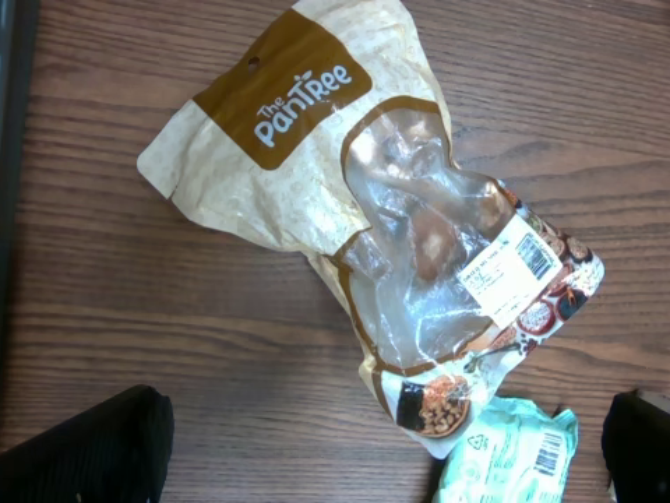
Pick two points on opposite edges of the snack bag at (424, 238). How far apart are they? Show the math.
Actual span ≈ 20.9 cm
Opposite edges: (242, 60), (533, 345)
Apparent span = √((533 - 242)² + (345 - 60)²) = 407 px
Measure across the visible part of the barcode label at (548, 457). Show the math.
Actual span ≈ 2.4 cm
Opposite edges: (543, 474), (556, 434)
Apparent span = √((556 - 543)² + (474 - 434)²) = 42 px
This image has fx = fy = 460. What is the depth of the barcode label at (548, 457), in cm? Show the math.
Distance from the camera = focal length · actual span / apparent span = 460 · 2.4 / 42 = 26.3 cm
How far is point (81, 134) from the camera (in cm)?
22.9
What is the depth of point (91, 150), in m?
0.230
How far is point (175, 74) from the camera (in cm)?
23.4
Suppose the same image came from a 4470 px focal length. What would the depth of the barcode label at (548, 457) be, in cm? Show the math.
Distance from the camera = focal length · actual span / apparent span = 4470 · 2.4 / 42 = 255.4 cm
